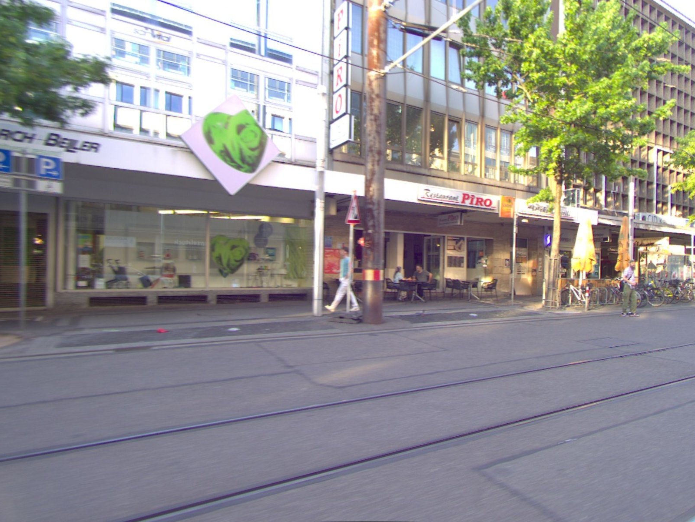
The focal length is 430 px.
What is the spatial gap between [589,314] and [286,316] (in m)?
9.25

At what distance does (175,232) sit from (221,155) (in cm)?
413

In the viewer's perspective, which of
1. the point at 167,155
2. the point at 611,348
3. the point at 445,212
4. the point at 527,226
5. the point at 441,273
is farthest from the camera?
the point at 527,226

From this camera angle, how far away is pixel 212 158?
1055 cm

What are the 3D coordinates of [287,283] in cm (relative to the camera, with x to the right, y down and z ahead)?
(-206, 76, 1488)

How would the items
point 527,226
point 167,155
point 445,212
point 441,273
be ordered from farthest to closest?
point 527,226 → point 441,273 → point 445,212 → point 167,155

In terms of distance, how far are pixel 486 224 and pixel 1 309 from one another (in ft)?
55.7

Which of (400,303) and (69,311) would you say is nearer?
(69,311)

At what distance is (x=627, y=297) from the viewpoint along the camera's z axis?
44.5ft

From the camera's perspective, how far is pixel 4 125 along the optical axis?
8831 mm

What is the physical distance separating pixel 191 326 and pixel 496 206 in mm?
11166

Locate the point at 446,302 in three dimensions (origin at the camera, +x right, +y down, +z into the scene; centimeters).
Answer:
(354, 141, 1511)

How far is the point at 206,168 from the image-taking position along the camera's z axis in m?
10.5

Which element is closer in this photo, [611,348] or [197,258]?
[611,348]

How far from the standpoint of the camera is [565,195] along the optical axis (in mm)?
20013

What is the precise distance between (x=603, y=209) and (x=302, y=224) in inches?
686

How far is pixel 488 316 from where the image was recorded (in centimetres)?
1189

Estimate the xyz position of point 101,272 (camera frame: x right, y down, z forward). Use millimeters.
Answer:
(-7076, 332, 12770)

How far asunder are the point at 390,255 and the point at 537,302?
5.83 metres

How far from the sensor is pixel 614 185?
79.1 feet

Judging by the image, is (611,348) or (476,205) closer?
(611,348)

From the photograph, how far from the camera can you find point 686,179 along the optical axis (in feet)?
66.9

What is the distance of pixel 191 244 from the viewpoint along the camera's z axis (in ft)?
46.0
